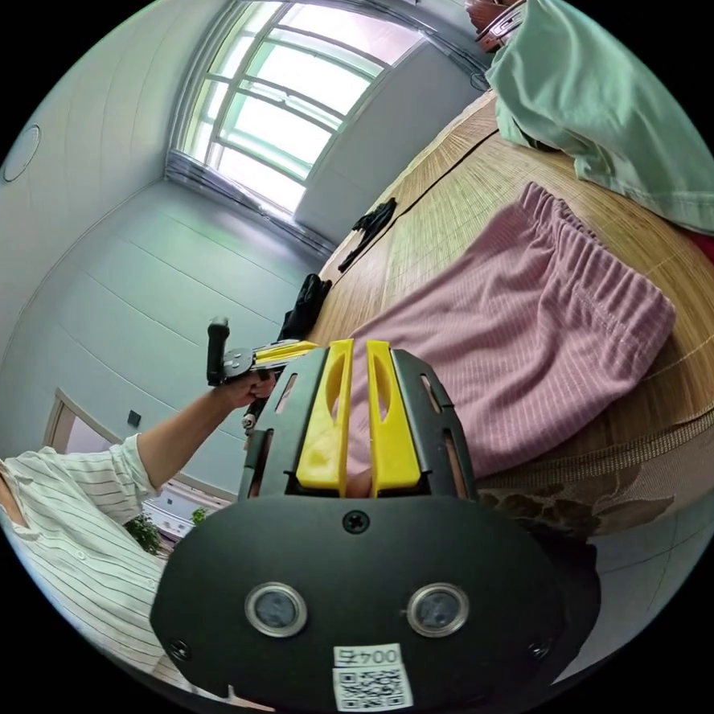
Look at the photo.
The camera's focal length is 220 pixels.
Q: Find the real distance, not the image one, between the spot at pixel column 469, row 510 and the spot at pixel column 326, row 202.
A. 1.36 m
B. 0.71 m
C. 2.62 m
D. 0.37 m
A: C
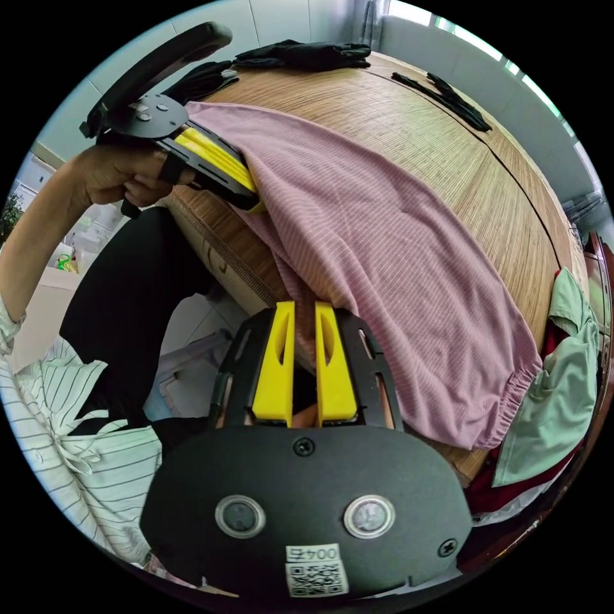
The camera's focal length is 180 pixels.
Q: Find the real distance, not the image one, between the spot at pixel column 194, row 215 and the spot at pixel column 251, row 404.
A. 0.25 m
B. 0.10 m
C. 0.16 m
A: A
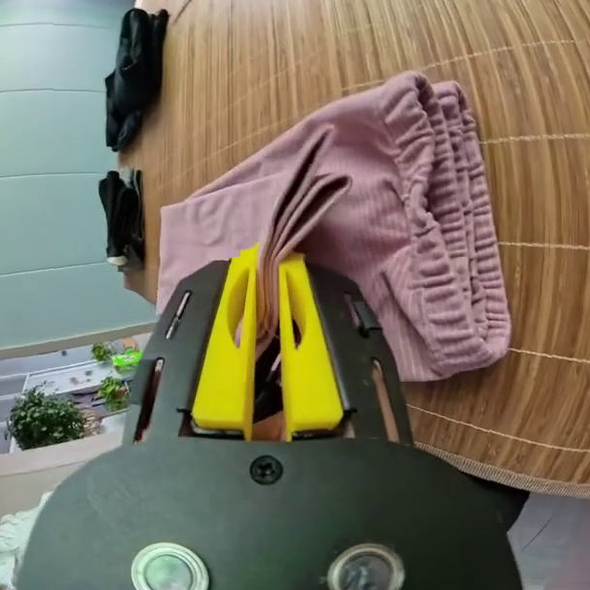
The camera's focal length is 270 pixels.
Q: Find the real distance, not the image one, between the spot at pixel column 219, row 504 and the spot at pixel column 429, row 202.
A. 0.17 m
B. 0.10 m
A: A
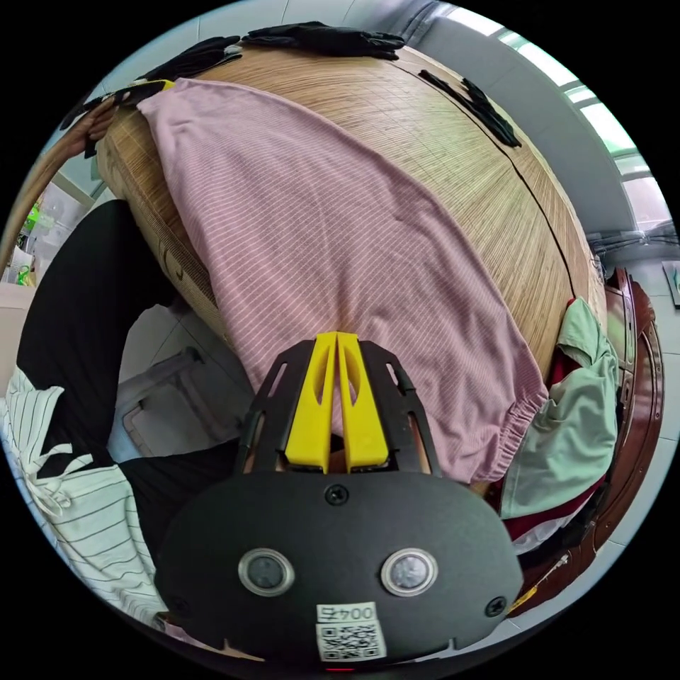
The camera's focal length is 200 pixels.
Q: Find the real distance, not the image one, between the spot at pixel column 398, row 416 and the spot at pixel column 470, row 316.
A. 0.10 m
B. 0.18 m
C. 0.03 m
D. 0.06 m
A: B
